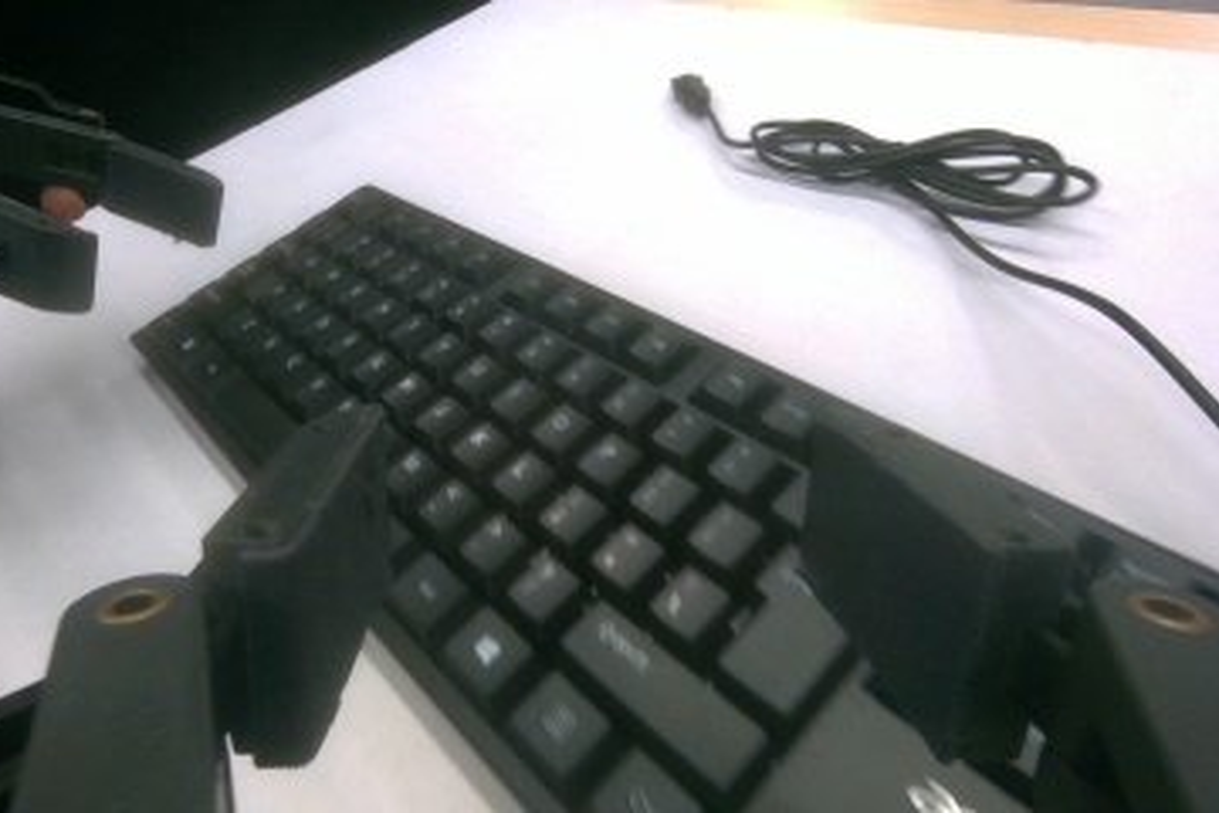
**As the camera sees it, how much left or right, up or down, and forward or back does the Shift key at pixel [692, 723] need to travel to get to the keyboard at pixel [607, 628]?**
left 15 mm, then up 14 mm, then forward 18 mm

**is the Shift key too wide for a gripper opening of 30 mm?**
no

